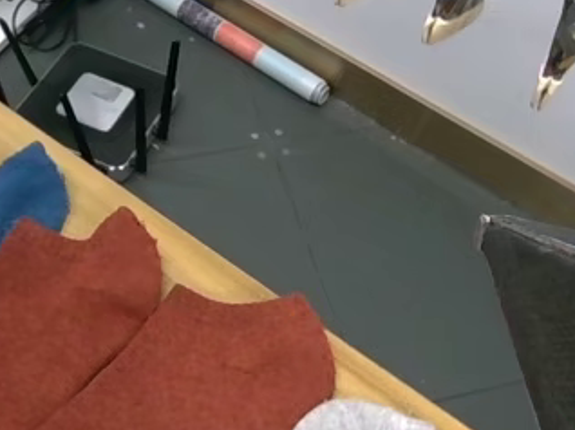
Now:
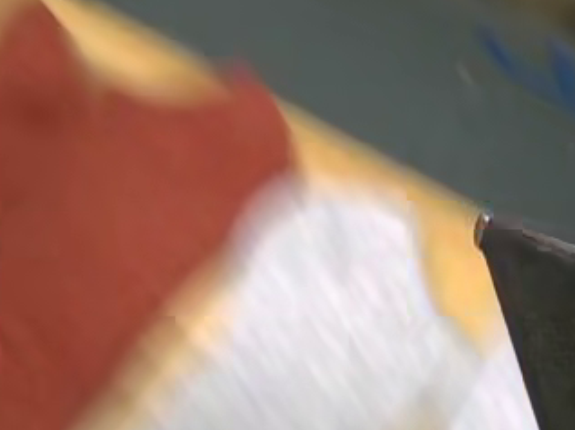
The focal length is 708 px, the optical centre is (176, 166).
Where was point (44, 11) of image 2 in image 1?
[151, 237]
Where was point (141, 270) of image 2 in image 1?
out of view
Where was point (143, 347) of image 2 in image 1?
out of view
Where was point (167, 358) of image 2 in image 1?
out of view
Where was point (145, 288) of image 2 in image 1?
out of view
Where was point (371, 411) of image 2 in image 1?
out of view
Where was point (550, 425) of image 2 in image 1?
on the gripper
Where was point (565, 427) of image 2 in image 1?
on the gripper
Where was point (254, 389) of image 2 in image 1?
out of view
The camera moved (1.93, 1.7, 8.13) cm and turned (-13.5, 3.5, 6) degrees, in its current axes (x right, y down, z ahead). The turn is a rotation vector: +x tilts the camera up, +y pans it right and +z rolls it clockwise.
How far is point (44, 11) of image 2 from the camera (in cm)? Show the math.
Match in image 1: (151, 237)
Lens distortion: small
With the camera's turn undone = (151, 237) rotated by (13.5, -3.5, -6) degrees = (106, 74)
Disparity in y = 74 - 11 = 63 px
Pixels from centre = 74 - 166 = -92 px
Depth = (focal length * move down - pixels from centre * move ahead) / disparity = (708 * 1.7 - (-92) * 8.13) / 63 = (1203.6 - (-747.96)) / 63 = 1951.56 / 63 = 31.0 cm
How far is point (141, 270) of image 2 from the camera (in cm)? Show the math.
Match in image 1: out of view, so can't triangulate
Depth by eye ≈ 26.0 cm
